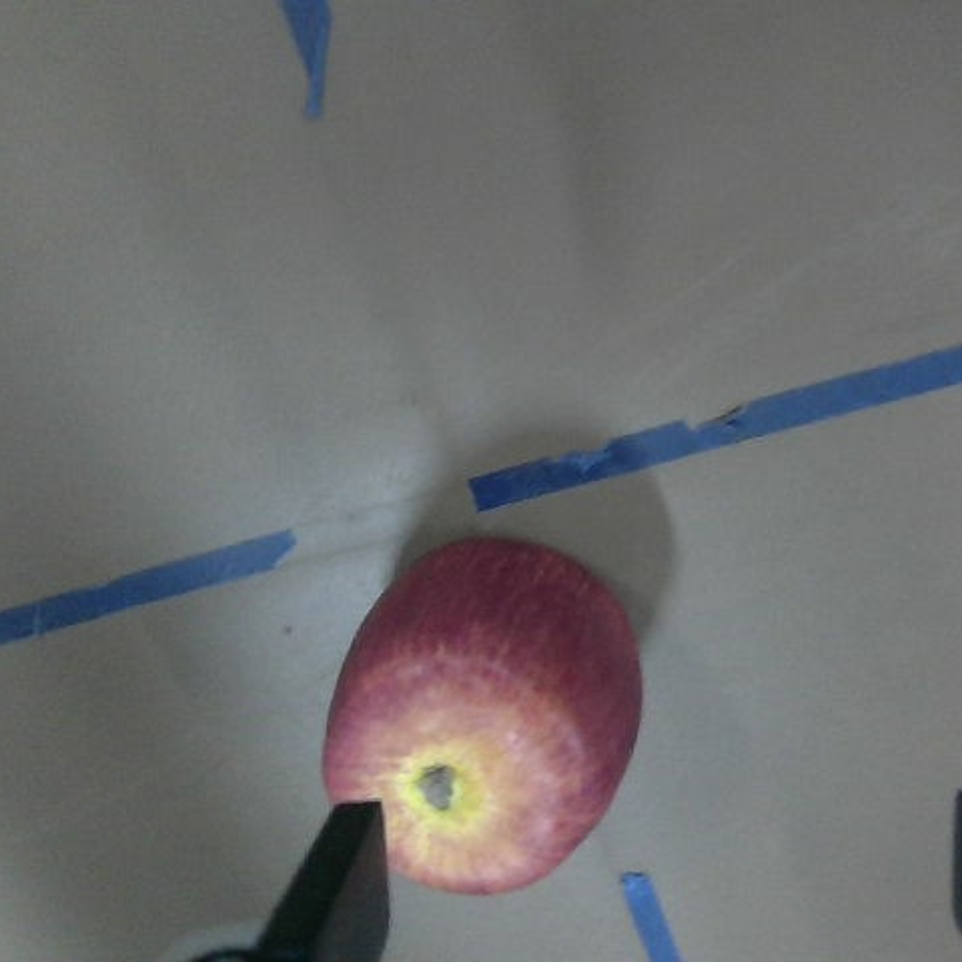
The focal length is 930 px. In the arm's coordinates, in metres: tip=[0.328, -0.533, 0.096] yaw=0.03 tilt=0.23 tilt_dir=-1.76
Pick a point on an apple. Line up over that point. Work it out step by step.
Apple: pixel (486, 706)
Where the gripper would land: (658, 586)
Gap right in the image: about -0.037 m
Gap up in the image: about 0.001 m
Image right, in the arm's axes = (cos(yaw), sin(yaw)) = (cos(0.03), sin(0.03)) = (1.000, 0.030)
Image up, in the arm's axes = (-sin(yaw), cos(yaw)) = (-0.030, 1.000)
Move = gap right * image right + gap up * image up = -0.037 * (1.000, 0.030) + 0.001 * (-0.030, 1.000) = (-0.037, 0.000) m
Target = tip + move = (0.328, -0.533) + (-0.037, 0.000) = (0.291, -0.533) m
Distance to move = sqrt((-0.037)^2 + 0.000^2) = 0.037 m
Lined up already (within 0.02 m)? 0.037 >= 0.02, so no
